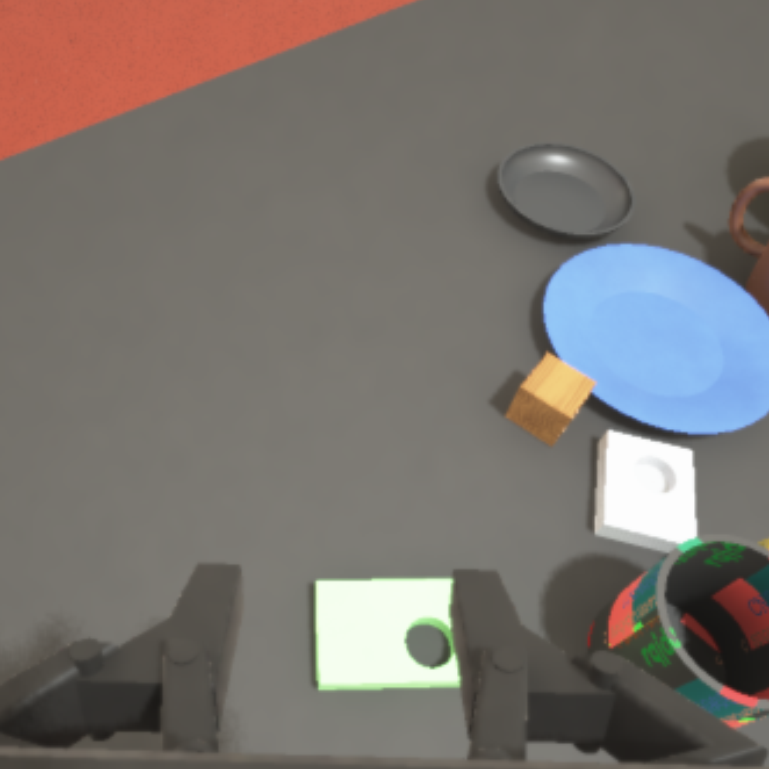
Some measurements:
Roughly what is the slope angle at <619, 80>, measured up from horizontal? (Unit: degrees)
0
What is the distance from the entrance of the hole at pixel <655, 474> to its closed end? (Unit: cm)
1.1
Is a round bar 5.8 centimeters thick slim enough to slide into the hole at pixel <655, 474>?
No
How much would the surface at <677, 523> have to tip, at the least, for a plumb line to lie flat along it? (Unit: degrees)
90
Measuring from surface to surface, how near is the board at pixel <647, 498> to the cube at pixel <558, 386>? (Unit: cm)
2.2
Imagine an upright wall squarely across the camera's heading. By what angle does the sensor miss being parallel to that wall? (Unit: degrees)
53
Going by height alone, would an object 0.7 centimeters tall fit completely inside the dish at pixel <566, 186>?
Yes
